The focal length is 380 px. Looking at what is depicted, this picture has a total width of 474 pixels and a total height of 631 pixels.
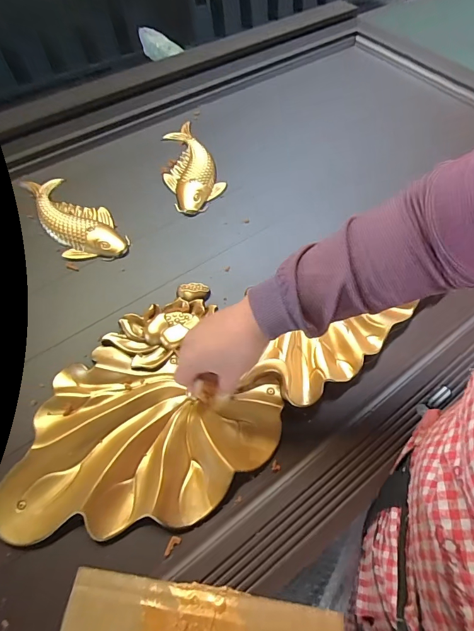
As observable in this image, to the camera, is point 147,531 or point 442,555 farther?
point 147,531

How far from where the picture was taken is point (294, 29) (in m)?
0.99

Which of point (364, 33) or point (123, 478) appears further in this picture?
point (364, 33)

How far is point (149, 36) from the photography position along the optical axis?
115.2 centimetres

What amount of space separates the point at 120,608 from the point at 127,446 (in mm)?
253

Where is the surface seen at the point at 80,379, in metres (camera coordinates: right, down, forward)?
(-0.211, 0.086, 0.507)

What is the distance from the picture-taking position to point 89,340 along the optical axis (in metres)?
0.55

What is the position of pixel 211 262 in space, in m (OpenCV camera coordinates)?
(-0.042, -0.089, 0.625)

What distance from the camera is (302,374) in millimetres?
508

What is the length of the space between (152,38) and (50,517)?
50.78 inches

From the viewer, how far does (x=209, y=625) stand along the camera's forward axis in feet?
0.69

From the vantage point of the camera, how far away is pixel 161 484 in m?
0.43

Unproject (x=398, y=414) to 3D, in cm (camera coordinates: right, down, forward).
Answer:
(20.5, 12.6, 47.9)

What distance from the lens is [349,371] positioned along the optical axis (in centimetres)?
51.4

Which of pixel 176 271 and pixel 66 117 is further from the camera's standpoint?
pixel 66 117

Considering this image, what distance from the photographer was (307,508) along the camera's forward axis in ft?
1.38

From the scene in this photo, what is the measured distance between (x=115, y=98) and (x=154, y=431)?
29.43 inches

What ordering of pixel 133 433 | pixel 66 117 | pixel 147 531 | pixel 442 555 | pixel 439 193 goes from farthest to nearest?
pixel 66 117
pixel 133 433
pixel 147 531
pixel 439 193
pixel 442 555

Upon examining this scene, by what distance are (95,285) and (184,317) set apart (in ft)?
0.56

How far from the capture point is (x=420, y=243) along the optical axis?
32.8 centimetres

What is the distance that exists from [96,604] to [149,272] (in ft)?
1.52

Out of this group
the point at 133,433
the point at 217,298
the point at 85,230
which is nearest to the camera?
the point at 133,433

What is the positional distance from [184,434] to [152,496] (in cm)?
7.8
